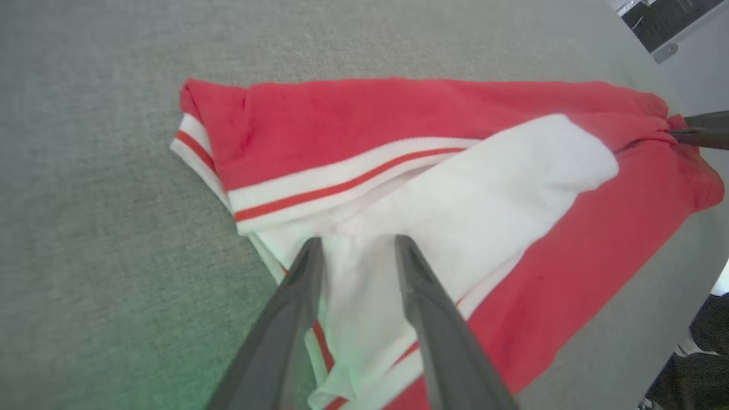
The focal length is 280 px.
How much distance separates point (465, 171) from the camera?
0.14m

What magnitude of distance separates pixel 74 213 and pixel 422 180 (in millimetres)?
134

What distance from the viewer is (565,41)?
245 millimetres

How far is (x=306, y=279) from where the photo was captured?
0.08m

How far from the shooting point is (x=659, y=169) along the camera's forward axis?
23.6cm

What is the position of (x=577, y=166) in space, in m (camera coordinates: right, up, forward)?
(0.131, 0.017, 0.168)

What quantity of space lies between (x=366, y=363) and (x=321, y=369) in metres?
0.02

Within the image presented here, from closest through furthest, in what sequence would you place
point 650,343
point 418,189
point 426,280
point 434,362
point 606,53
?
point 434,362
point 426,280
point 418,189
point 650,343
point 606,53

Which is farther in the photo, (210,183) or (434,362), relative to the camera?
(210,183)

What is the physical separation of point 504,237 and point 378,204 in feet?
0.22

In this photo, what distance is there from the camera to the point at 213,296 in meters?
0.10

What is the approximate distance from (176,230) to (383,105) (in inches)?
4.14

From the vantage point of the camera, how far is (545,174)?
157mm

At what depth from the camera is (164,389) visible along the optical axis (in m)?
0.09

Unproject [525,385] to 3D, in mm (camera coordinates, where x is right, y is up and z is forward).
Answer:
(80, -95, 133)

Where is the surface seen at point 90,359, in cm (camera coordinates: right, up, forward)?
(-8.5, -5.2, 8.2)

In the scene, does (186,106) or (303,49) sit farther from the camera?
(303,49)

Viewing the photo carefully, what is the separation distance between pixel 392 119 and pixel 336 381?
116 mm

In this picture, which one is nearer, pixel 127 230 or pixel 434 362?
pixel 434 362

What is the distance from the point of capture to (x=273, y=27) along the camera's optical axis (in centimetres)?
14.3

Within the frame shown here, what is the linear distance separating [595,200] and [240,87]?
0.24 meters

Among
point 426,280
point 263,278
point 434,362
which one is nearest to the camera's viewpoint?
point 434,362

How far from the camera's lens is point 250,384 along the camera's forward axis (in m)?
0.06
